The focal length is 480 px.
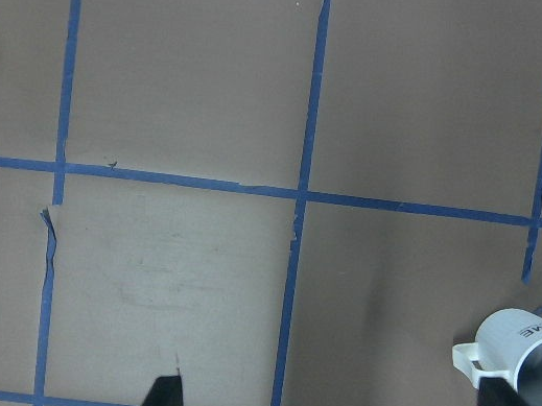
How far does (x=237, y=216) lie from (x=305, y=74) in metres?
0.156

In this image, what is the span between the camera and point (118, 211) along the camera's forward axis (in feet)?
1.595

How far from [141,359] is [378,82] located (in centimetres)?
36.6

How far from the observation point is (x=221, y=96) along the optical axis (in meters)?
0.481

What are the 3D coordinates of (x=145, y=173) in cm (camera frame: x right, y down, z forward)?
(-12.4, -2.9, 48.5)

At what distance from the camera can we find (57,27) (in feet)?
1.572

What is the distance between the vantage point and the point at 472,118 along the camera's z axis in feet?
1.577

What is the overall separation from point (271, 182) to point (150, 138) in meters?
0.126

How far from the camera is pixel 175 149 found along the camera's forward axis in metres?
0.484

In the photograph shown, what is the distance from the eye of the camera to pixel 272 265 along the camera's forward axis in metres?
0.488

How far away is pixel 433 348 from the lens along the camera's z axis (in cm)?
49.1

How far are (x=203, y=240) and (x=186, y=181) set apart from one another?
0.062m

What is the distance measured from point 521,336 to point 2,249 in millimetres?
496

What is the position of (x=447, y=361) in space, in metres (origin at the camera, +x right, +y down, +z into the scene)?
(0.183, 0.164, 0.491)

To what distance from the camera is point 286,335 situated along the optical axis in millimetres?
491

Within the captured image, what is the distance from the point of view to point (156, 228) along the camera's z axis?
0.487 meters

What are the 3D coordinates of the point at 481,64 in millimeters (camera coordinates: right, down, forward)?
(210, -138, 478)

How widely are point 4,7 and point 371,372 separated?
1.674 ft
